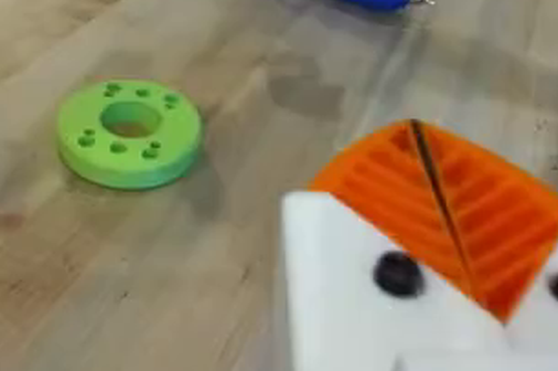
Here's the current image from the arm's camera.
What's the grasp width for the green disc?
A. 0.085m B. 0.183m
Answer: A. 0.085m
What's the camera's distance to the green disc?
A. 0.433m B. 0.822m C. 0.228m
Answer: A. 0.433m
